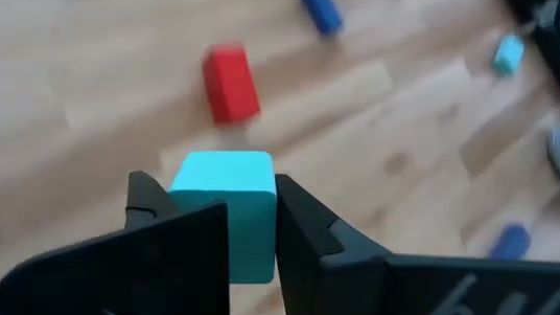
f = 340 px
Which is closer: the red block at (229, 83), the teal block at (508, 58)? Use a full sentence.
Depth-wise, of the red block at (229, 83) and the teal block at (508, 58), the nearer is the red block.
Actual length of the red block at (229, 83), please. Answer in centimetres. Round it. Use a full sentence.
Lengthwise, the red block at (229, 83) comes in at around 6 cm.
I'm wondering whether the red block at (229, 83) is less wide than 2 cm. True or false?
False.
How wide is the teal block at (508, 58), for grasping purposes, in centimetres? Round it. Use a full sentence.
The width of the teal block at (508, 58) is 4 cm.
Give me the direct distance from the red block at (229, 83) to the teal block at (508, 58). Answer in centimetres. Round it. Use a full sentence.
Going straight from the red block at (229, 83) to the teal block at (508, 58) covers 44 cm.
